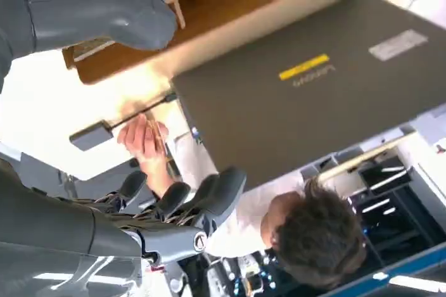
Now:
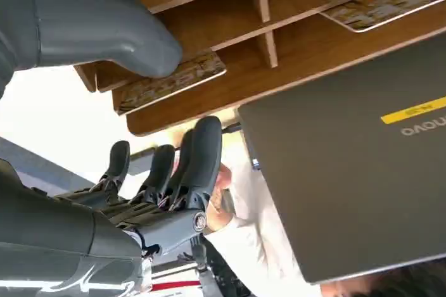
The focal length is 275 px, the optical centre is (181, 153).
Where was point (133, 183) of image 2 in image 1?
[85, 160]
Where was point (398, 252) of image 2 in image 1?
[290, 164]
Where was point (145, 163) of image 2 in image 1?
[96, 138]
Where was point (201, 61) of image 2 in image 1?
hidden
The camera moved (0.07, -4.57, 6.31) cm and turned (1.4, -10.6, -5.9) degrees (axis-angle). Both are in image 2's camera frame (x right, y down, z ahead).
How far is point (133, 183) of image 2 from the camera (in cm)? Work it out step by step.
Same point in image 1: (85, 160)
Lens distortion: small
Without the rotation = (85, 160) rotated by (-1.4, 10.6, 5.9) degrees = (139, 159)
Parallax in y = 159 − 183 = -24 px
Pixels from centre = 159 − 153 = 6 px
Depth = (focal length × move down − pixels from centre × move ahead) ÷ parallax = (275 × (-4.57) − 6 × 6.31) ÷ (-24) = (-1256.75 − 37.86) ÷ (-24) = -1294.61 ÷ (-24) = 53.9 cm
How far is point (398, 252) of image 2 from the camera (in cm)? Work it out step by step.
Same point in image 1: (290, 164)
Lens distortion: small
Without the rotation = (290, 164) rotated by (-1.4, 10.6, 5.9) degrees = (352, 187)
Parallax in y = 187 − 252 = -65 px
Pixels from centre = 187 − 153 = 34 px
Depth = (focal length × move down − pixels from centre × move ahead) ÷ parallax = (275 × (-4.57) − 34 × 6.31) ÷ (-65) = (-1256.75 − 214.54) ÷ (-65) = -1471.29 ÷ (-65) = 22.6 cm
